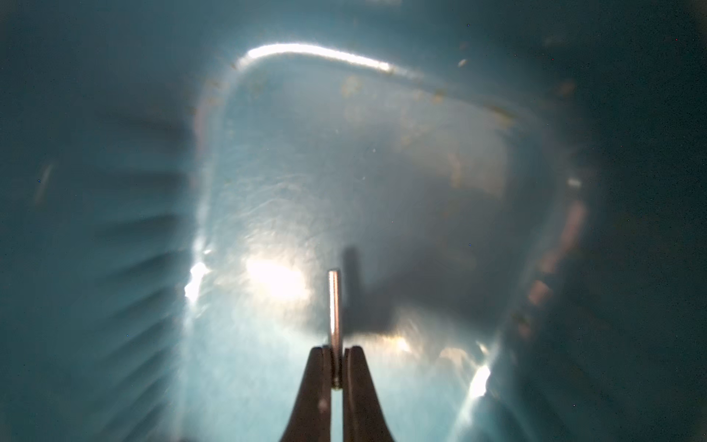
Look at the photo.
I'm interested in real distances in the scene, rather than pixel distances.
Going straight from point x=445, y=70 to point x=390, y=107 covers 2cm.
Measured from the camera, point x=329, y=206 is 10cm away.
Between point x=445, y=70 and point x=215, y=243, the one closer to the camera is point x=445, y=70.
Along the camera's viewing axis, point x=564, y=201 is 9cm out.
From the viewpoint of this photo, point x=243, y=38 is 8cm away.
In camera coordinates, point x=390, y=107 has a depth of 9cm.
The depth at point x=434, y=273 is 10cm.
